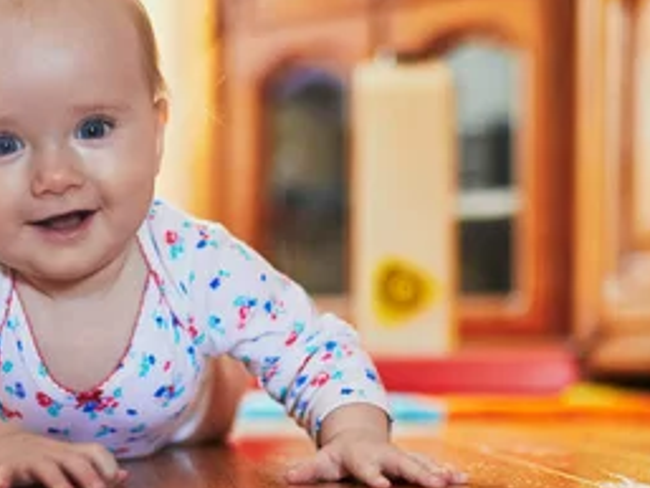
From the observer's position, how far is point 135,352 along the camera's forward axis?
105cm

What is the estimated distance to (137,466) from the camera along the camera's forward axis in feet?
3.49

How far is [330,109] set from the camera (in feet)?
9.49

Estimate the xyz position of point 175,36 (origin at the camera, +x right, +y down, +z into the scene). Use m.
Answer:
(-0.31, -0.42, 3.02)

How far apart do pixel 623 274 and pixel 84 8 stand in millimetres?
1364

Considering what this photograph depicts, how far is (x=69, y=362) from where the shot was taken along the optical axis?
3.45 feet

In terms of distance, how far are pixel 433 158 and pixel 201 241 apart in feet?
4.14

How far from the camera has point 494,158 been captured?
262 centimetres

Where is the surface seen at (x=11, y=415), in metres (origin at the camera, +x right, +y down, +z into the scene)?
(-0.23, 0.13, 1.08)

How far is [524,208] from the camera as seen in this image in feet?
8.28

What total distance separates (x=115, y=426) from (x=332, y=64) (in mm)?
1774

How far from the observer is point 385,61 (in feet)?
8.40

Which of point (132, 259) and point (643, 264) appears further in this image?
point (643, 264)

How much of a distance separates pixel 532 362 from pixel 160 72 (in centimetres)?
132

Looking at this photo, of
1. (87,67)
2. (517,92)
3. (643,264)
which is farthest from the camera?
(517,92)

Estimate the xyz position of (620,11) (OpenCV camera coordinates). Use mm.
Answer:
(437, -343, 2198)

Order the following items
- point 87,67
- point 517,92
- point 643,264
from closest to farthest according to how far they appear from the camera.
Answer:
1. point 87,67
2. point 643,264
3. point 517,92

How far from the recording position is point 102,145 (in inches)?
37.1

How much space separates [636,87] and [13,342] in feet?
4.38

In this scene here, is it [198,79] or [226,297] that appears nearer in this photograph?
[226,297]

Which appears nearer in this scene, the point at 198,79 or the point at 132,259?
the point at 132,259

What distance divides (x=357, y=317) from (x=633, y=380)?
436 mm

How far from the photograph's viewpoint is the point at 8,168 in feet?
3.06
